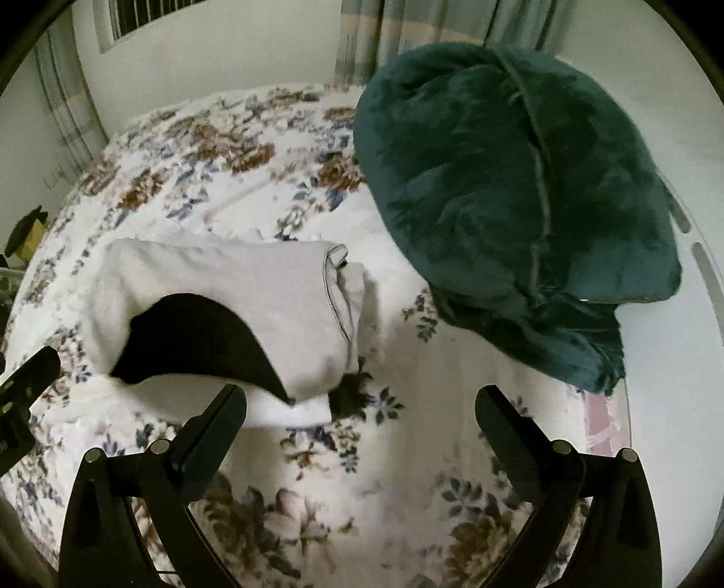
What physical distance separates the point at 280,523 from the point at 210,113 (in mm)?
1069

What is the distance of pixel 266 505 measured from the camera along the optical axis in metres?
0.263

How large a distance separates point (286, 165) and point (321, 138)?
0.135 metres

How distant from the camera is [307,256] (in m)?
0.222

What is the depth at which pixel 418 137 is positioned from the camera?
14.17 inches

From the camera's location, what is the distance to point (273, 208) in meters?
0.458

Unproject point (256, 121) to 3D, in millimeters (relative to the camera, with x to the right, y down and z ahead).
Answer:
(-287, -517, 607)

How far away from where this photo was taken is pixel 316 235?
439mm

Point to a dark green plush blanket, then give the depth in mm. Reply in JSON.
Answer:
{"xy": [507, 195], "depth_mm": 332}

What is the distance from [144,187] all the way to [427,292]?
688mm

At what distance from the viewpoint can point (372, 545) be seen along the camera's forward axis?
0.249 m

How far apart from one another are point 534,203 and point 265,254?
36.8 centimetres

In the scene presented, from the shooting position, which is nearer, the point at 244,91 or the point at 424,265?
the point at 424,265

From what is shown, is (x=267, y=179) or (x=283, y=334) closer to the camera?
(x=283, y=334)

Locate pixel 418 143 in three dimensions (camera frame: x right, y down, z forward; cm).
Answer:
(8.8, -24.8, 36.1)

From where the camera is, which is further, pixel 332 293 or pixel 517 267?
pixel 517 267

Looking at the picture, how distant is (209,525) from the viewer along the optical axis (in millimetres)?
235

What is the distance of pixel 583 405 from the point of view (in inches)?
13.29
